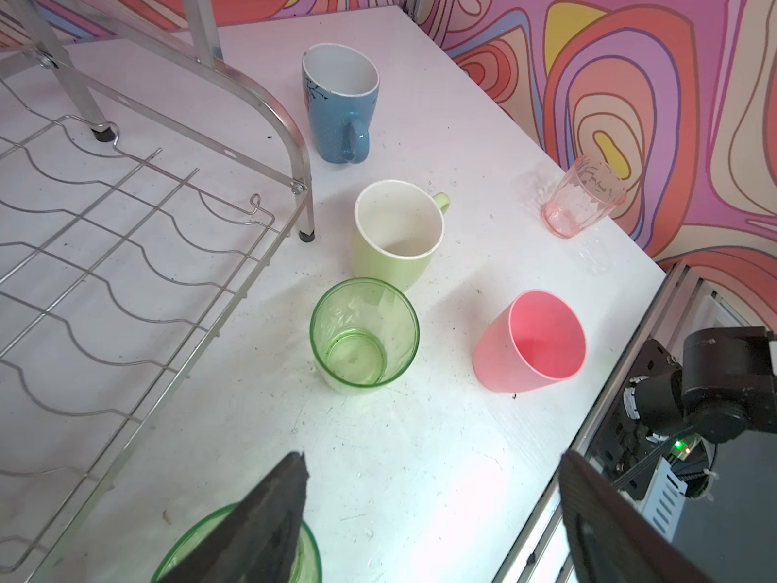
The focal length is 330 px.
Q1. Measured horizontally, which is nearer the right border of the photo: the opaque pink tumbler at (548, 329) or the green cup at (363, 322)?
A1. the opaque pink tumbler

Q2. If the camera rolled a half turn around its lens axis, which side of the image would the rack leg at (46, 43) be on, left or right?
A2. right

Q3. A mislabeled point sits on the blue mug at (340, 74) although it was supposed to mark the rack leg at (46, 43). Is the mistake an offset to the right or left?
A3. right

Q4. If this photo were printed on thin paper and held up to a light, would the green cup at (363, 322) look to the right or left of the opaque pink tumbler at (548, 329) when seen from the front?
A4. left

